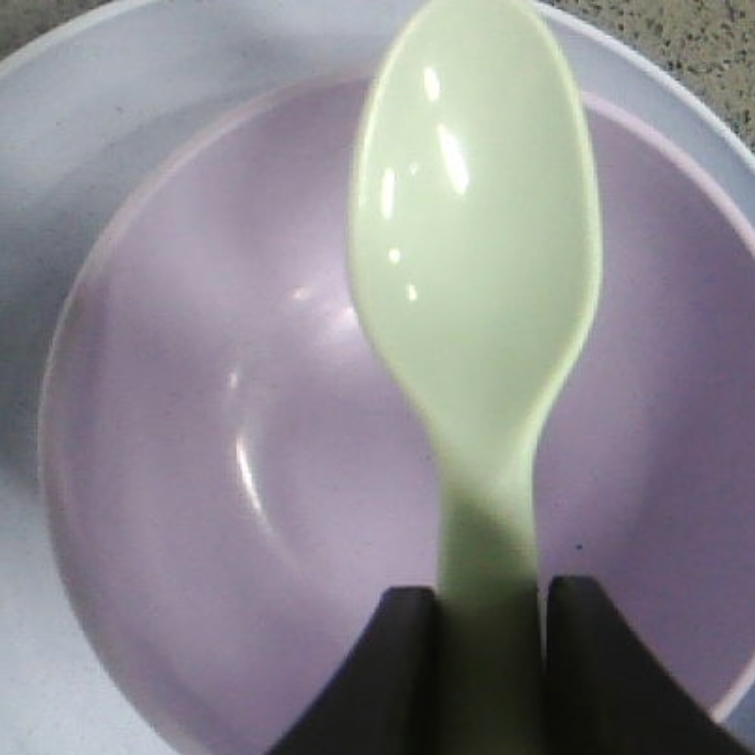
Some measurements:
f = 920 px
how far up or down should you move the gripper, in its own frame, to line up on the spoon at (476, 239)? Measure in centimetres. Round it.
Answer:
Shift 5 cm up.
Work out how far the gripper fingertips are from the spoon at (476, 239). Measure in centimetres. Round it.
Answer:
5 cm in a straight line.
